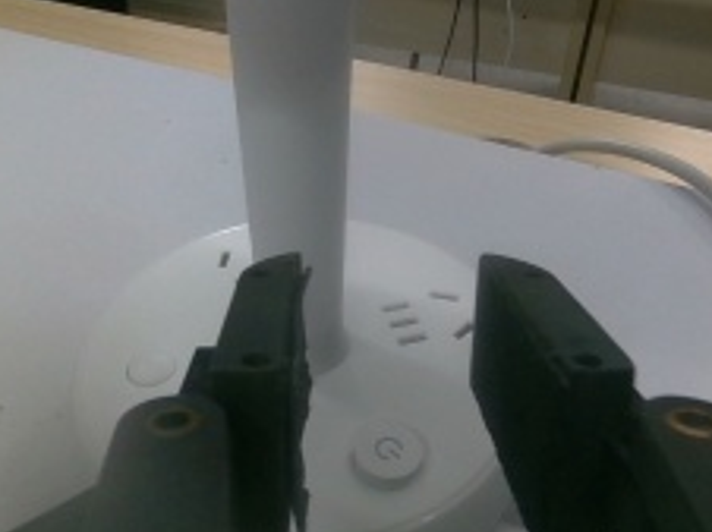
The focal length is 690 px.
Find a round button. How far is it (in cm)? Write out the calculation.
Location: (389, 442)
Edges: (354, 453), (423, 453)
Size in pixels = 423 - 354 = 69 px
Actual size: about 1.5 cm
Depth = focal length * actual size / size in pixels = 690 * 1.5 / 69 = 15.0 cm
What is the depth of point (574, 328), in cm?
8.3
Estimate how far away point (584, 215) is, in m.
0.268
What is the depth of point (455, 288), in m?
0.191
